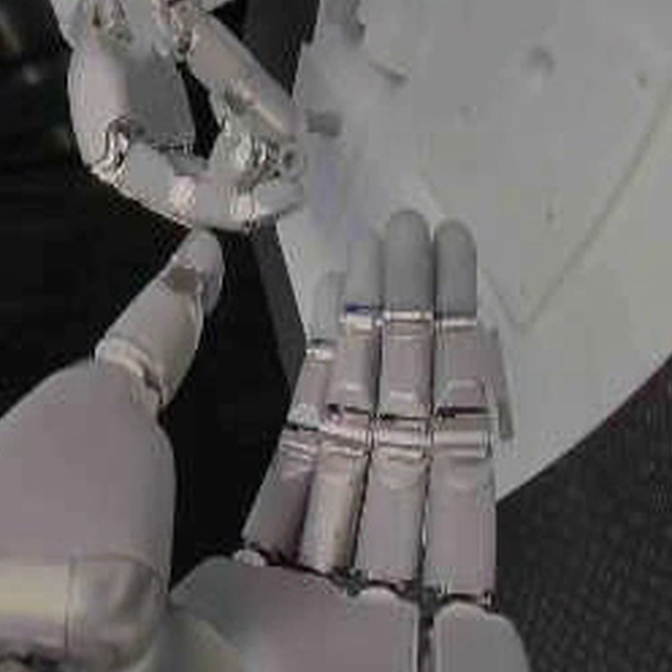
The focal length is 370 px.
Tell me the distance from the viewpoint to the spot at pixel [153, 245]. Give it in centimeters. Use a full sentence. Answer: The estimated depth of the spot at pixel [153, 245] from the camera is 113.9 cm.
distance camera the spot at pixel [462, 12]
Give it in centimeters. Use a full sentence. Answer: The spot at pixel [462, 12] is at a depth of 18.7 cm.
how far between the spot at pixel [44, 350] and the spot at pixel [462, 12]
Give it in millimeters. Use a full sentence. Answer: The direct distance between the spot at pixel [44, 350] and the spot at pixel [462, 12] works out to 1105 mm.
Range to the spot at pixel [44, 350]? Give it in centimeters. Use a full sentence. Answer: Relative to the camera, the spot at pixel [44, 350] sits at a depth of 81.1 cm.
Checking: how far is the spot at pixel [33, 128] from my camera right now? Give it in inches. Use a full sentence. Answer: Along the camera's viewing axis, the spot at pixel [33, 128] is 42.3 in out.
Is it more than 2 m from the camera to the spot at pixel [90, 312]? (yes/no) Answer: No.
